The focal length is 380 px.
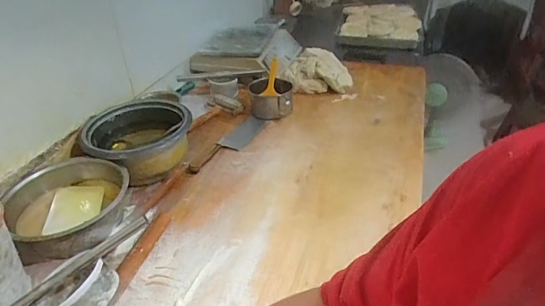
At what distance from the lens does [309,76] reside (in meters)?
0.991

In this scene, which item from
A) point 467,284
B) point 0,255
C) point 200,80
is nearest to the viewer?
point 467,284

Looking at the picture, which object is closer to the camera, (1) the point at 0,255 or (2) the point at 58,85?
(1) the point at 0,255

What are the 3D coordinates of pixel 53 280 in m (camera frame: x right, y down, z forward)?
(-0.324, 0.189, 0.559)

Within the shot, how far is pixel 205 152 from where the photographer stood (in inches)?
34.73

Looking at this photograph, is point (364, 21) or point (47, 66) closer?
point (47, 66)

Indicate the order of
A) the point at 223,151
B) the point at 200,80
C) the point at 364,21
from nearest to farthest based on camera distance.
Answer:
the point at 223,151
the point at 200,80
the point at 364,21

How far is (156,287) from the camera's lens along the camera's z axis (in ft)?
2.127

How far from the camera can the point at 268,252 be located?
70.4cm

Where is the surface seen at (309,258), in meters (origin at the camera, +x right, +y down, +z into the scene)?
(0.068, 0.194, 0.699)

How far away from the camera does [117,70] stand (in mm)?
931

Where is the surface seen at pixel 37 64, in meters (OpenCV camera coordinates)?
(-0.576, -0.217, 0.925)

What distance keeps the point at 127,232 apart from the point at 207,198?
0.732 feet

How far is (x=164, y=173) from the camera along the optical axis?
820mm

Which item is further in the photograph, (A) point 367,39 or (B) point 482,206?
(A) point 367,39

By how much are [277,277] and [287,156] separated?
301mm

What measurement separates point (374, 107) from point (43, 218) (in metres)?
0.793

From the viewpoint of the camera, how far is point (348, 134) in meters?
0.921

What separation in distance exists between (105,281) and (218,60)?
0.624m

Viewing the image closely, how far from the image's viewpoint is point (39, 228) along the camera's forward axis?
2.316 ft

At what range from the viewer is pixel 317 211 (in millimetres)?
781

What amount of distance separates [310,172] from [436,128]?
42.97 inches

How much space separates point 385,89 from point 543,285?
35.77 inches
